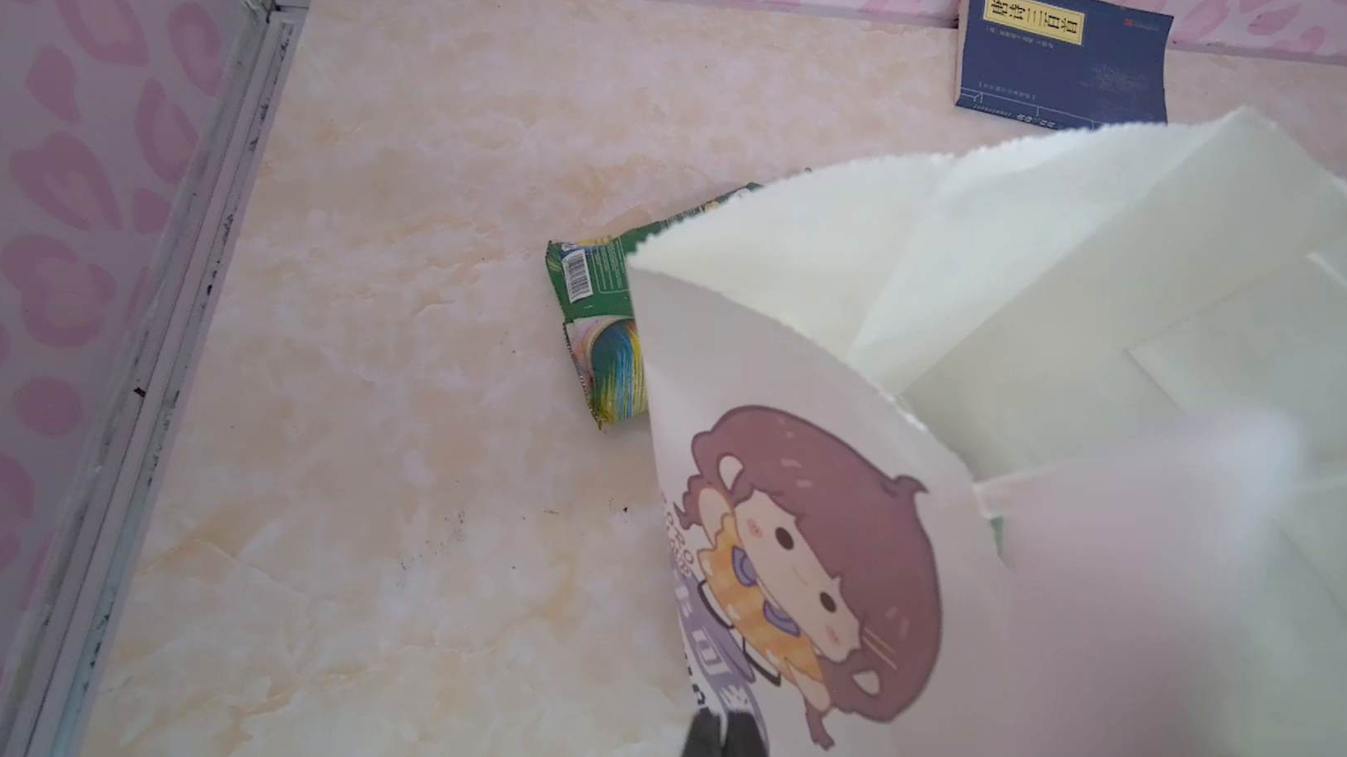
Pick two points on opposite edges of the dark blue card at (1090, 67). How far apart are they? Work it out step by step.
Real size ≈ 18.5 cm
Edge pixels: (961, 37), (1162, 84)
Size in pixels = sqrt((1162 - 961)^2 + (84 - 37)^2) = 206 px
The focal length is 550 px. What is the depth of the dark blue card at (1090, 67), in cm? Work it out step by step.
Distance = focal length * real size / size in pixels = 550 * 18.5 / 206 = 49.4 cm
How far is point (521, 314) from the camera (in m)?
0.372
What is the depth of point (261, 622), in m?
0.301
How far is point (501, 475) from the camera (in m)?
0.338
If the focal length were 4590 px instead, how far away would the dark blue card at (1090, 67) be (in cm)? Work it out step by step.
Distance = focal length * real size / size in pixels = 4590 * 18.5 / 206 = 412.2 cm
